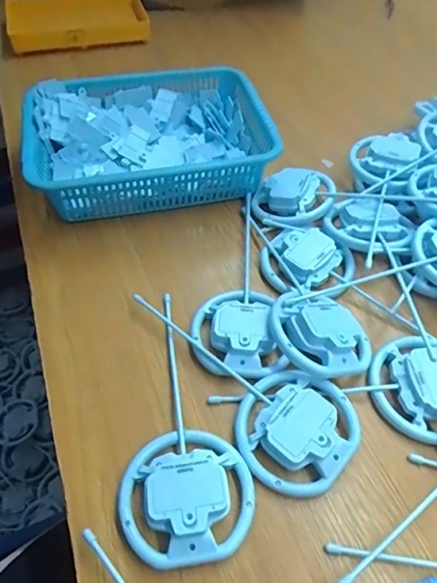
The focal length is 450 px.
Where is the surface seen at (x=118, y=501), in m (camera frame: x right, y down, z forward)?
(-0.077, 0.163, 0.350)

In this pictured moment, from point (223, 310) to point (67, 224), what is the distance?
24.8 centimetres

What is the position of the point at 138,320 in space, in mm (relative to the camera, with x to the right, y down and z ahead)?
(-83, 30, 471)

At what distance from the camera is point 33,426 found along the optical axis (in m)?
0.976

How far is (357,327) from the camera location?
0.434 metres

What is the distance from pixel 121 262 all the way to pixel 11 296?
3.134ft

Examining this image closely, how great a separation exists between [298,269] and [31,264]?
11.91 inches

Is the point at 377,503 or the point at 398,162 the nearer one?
the point at 377,503

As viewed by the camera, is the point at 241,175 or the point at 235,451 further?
the point at 241,175

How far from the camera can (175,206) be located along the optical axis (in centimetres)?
56.7

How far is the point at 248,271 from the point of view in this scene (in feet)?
1.616

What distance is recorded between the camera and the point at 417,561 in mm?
337

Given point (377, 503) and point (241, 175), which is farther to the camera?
point (241, 175)

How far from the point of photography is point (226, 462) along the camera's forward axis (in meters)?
0.370

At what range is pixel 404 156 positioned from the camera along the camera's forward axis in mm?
570

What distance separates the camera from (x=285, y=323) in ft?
1.430

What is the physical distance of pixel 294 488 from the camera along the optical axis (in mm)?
366

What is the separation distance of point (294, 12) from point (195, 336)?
0.920m

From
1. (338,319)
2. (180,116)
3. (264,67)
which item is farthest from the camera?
(264,67)

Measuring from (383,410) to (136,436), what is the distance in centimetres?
22.4

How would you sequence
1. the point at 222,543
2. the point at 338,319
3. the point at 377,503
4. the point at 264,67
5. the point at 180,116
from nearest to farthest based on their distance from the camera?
the point at 222,543 → the point at 377,503 → the point at 338,319 → the point at 180,116 → the point at 264,67

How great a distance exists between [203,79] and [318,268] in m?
0.338

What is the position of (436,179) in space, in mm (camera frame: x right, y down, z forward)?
(246, -126, 508)
